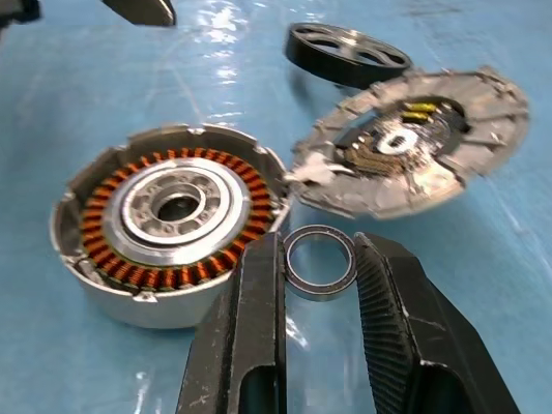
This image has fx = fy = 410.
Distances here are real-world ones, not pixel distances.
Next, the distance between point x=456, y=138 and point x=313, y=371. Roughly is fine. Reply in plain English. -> ~10cm
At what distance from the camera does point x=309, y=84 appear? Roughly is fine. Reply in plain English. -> 28cm or so.
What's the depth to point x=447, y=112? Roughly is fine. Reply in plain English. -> I'd estimate 16cm.
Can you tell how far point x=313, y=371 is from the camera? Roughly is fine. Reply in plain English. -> The camera is 15cm from point x=313, y=371.
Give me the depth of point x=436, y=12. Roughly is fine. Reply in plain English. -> 36cm or so.
